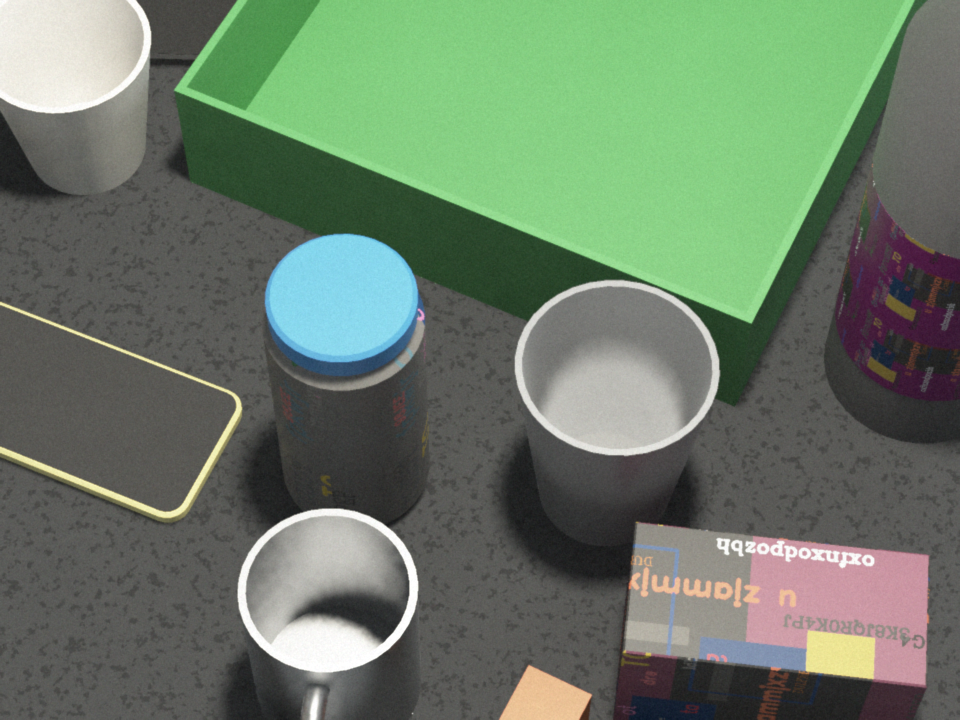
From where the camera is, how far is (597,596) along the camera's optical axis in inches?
40.65

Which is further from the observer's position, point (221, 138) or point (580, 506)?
point (221, 138)

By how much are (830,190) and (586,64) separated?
0.161m

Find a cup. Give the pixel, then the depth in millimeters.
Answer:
[613, 398], 1051 millimeters

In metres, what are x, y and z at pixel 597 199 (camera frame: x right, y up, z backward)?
(0.059, 0.081, -1.144)

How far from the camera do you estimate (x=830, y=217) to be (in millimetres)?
1143

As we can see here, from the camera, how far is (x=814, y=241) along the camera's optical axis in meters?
1.124

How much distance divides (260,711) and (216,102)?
29.2 cm

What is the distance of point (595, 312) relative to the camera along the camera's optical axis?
1.001 metres

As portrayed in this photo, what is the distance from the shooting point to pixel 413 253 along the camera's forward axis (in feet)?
3.634

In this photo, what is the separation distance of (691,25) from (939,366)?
0.277 metres

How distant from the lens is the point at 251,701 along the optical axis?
1005 mm

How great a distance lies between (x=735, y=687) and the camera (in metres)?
0.954

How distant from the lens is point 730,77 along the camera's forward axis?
1.185 meters

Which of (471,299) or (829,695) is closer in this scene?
(829,695)

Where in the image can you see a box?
[770, 629]

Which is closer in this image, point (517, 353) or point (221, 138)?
point (517, 353)

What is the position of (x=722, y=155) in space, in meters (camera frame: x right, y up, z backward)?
(0.124, 0.105, -1.159)

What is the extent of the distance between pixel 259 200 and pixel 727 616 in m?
0.342
